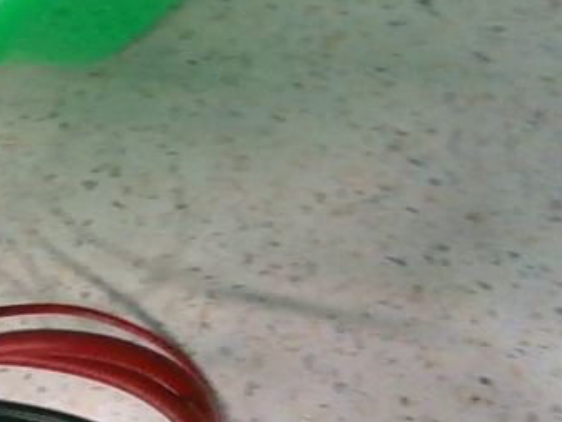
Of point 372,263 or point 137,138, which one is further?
point 137,138

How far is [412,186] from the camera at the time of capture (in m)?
0.178

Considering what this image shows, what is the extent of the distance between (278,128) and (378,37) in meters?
0.036

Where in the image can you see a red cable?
[87, 354]

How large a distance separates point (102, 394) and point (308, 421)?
67mm

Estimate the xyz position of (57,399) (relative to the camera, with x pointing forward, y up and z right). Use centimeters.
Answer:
(20.3, -6.1, -7.3)

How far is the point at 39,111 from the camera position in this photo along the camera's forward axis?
210 millimetres

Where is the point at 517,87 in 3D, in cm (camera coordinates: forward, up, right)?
(17.3, 3.0, 5.9)

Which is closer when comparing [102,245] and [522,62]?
[522,62]

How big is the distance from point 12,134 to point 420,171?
0.131 meters

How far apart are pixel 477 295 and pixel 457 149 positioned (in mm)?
38

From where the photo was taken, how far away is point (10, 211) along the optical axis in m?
0.211

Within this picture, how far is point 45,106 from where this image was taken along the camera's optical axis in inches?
8.24

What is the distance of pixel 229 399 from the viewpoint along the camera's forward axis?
18.8cm

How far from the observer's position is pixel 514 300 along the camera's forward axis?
0.559 feet

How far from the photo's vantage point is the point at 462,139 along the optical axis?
0.577 ft

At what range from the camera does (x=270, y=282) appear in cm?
18.7
